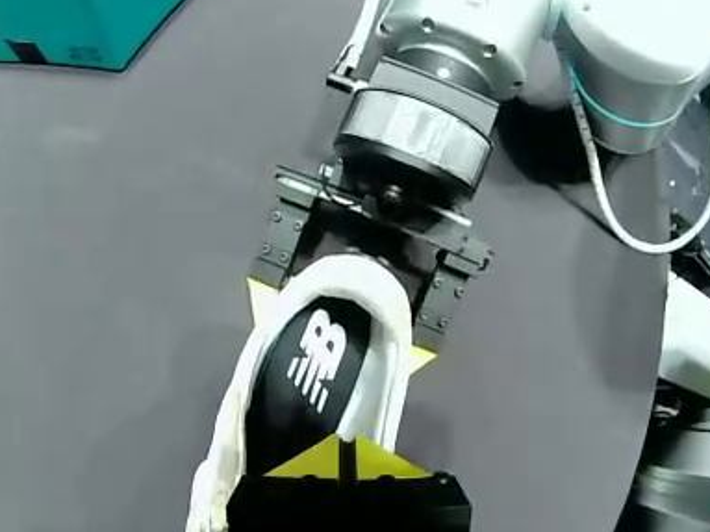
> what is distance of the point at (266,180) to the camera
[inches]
The point at (266,180) sits about 11.8 in away.
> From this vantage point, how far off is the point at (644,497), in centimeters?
Close to 45.1 cm.
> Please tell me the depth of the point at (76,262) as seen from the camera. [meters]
It's 0.263 m away.
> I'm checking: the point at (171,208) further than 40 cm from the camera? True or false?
False
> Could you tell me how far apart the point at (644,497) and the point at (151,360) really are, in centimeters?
Approximately 75.5 cm.
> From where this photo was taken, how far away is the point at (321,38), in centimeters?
About 34.3 cm from the camera.
